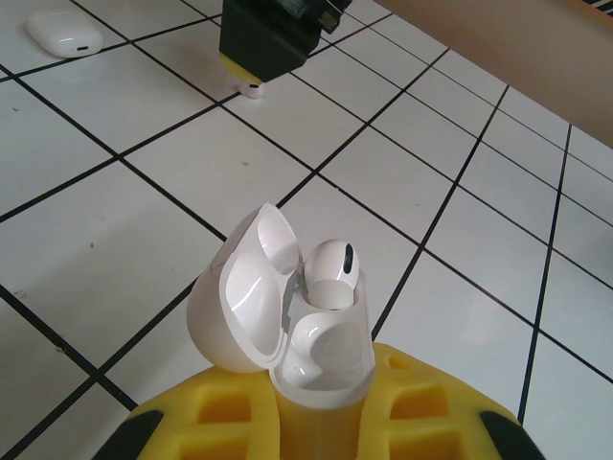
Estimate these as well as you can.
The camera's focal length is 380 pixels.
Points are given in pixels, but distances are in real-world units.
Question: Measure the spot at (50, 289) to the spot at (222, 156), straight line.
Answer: 14.1 cm

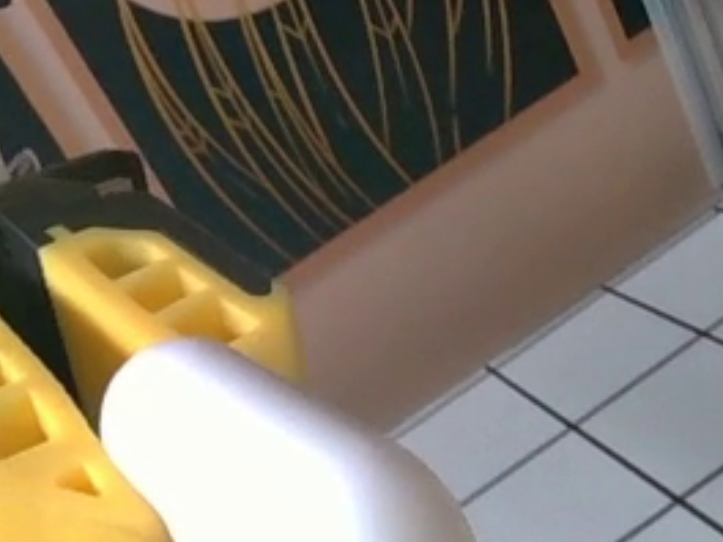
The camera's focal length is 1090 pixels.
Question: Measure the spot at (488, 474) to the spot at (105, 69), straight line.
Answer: 35.2 cm

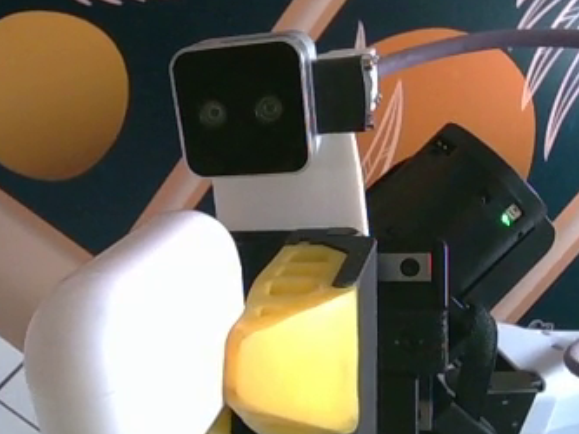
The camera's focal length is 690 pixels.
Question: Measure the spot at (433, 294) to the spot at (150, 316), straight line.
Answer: 12.3 cm

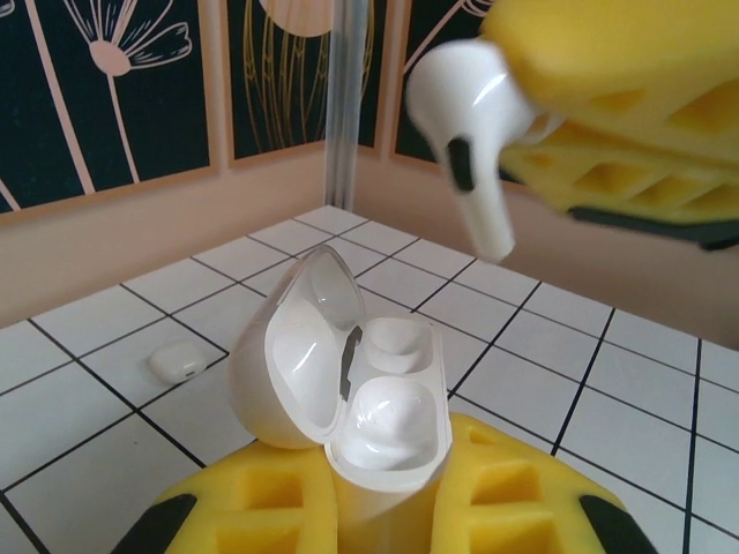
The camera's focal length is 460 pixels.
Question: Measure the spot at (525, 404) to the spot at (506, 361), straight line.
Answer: 6.2 cm

